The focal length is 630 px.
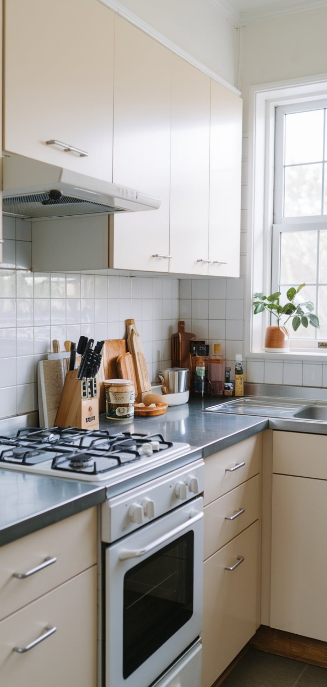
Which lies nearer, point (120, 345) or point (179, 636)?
point (179, 636)

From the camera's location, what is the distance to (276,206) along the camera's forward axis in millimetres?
3260

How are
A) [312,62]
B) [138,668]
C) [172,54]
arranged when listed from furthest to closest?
[312,62] > [172,54] > [138,668]

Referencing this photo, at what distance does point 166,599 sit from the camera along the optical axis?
1.75m

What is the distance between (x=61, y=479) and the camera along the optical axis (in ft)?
4.98

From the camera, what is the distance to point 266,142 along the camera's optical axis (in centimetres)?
320

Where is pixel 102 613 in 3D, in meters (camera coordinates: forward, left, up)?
(1.48, 0.14, -0.64)

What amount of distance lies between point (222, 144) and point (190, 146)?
0.34 m

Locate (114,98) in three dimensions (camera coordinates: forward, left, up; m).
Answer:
(1.99, 0.15, 0.77)

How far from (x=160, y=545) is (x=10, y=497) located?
49 cm

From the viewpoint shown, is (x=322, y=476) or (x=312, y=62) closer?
(x=322, y=476)

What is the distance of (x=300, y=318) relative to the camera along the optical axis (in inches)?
120

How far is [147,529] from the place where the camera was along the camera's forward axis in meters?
1.62

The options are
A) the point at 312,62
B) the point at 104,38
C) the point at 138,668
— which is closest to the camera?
the point at 138,668

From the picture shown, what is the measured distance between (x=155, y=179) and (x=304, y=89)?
48.8 inches

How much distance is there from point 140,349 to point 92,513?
4.33 ft

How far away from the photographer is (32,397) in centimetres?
216

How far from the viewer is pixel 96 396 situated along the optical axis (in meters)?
2.17

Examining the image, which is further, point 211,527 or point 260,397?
point 260,397

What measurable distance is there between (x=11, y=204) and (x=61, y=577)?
41.2 inches

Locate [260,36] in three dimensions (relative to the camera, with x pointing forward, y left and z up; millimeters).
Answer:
(3076, -472, 1499)

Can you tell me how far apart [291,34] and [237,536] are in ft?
7.58

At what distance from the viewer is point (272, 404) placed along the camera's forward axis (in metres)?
2.95
